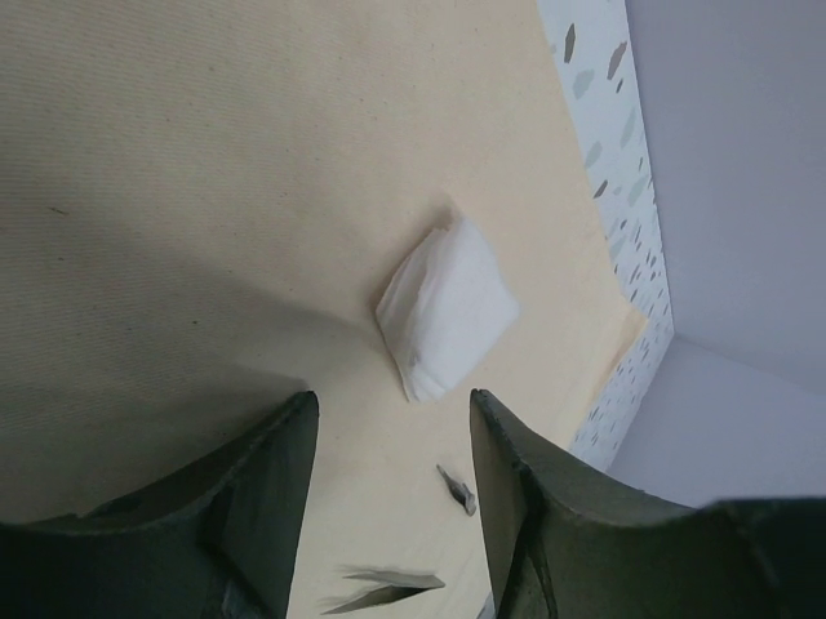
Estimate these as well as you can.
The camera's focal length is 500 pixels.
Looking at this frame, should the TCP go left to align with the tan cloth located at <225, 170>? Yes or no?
Yes.

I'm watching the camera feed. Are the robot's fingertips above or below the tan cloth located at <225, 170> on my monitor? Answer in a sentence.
In the image, the robot's fingertips are below the tan cloth located at <225, 170>.

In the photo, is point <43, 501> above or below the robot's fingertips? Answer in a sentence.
Point <43, 501> appears below the robot's fingertips in the photo.

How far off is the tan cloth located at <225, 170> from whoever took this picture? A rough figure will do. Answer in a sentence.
From the viewpoint of this photo, the tan cloth located at <225, 170> is 10 cm away.

